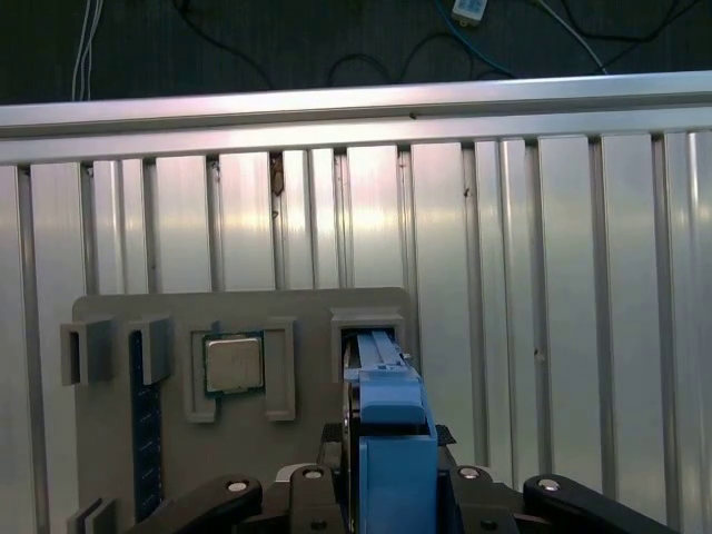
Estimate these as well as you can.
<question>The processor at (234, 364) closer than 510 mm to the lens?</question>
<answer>Yes.</answer>
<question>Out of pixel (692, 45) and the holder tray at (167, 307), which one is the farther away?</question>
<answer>Pixel (692, 45).</answer>
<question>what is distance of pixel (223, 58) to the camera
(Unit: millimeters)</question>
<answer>~1119 mm.</answer>
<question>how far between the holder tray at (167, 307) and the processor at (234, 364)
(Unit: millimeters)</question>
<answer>~55 mm.</answer>
